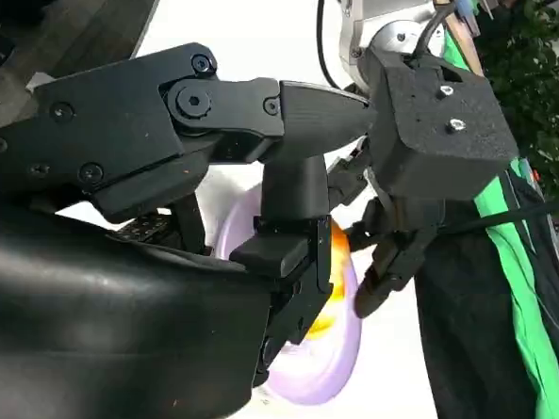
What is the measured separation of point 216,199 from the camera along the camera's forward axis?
32.4 cm

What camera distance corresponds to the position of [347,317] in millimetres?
399

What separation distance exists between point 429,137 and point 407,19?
0.113 meters

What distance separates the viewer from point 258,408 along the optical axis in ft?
0.950

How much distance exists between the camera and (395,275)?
0.861 feet

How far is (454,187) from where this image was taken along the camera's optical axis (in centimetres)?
17.6

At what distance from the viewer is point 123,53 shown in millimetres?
1100

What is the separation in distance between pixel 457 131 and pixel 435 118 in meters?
0.011

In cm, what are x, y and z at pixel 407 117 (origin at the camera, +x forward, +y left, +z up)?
(16.6, -5.7, 4.1)

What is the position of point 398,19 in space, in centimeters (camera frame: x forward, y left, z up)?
(22.9, -7.4, 11.9)

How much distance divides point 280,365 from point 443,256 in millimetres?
536

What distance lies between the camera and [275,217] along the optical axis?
6.11 inches

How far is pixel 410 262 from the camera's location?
10.39 inches

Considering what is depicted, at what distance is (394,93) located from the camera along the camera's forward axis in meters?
0.172

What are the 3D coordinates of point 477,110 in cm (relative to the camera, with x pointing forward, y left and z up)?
(17.3, -9.3, 4.7)
